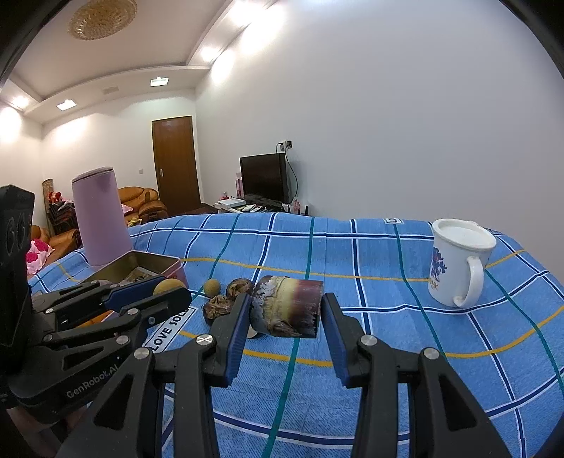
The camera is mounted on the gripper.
pixel (436, 100) behind pixel (326, 238) (depth): 37.2 centimeters
spatial distance pixel (336, 389) to the white mug at (458, 261): 19.6 centimeters
the white mug at (458, 261) distance from lens: 19.4 centimeters
less depth (pixel (395, 412) vs pixel (271, 320)): pixel (395, 412)
farther object (pixel (336, 389) | pixel (321, 351)): pixel (321, 351)
